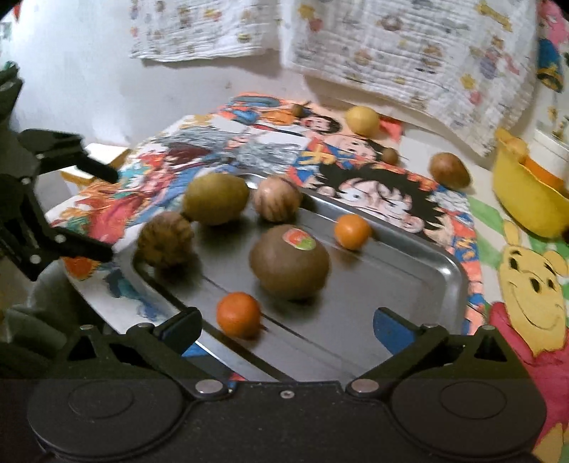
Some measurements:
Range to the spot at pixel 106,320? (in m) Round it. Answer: Roughly 0.19 m.
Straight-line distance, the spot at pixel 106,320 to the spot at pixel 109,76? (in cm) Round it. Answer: Straight line: 96 cm.
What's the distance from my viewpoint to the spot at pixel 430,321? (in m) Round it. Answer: 0.20 m from the camera.
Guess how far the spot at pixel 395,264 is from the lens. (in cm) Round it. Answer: Roughly 25 cm from the viewpoint.
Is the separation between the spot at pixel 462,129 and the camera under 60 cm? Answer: Yes
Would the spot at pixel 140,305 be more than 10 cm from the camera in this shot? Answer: Yes
